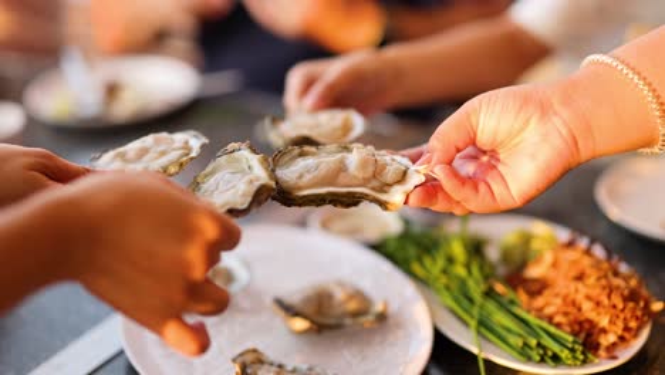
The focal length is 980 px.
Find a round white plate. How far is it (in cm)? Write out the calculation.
Position in the image: (128, 71)
Opposite edges: (23, 102), (199, 80)
Span in pixels = sqrt((199 - 23)^2 + (102 - 80)^2) = 177 px
Actual span ≈ 22.1 cm
Distance from the camera = focal length * actual span / span in pixels = 980 * 22.1 / 177 = 122.4 cm
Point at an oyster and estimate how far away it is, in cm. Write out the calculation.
Position in the image: (343, 176)
Opposite edges: (274, 174), (424, 179)
Span in pixels = sqrt((424 - 274)^2 + (179 - 174)^2) = 150 px
Actual span ≈ 10.8 cm
Distance from the camera = focal length * actual span / span in pixels = 980 * 10.8 / 150 = 70.6 cm
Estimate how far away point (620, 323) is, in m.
0.75
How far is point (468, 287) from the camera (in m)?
0.81
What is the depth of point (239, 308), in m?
0.80
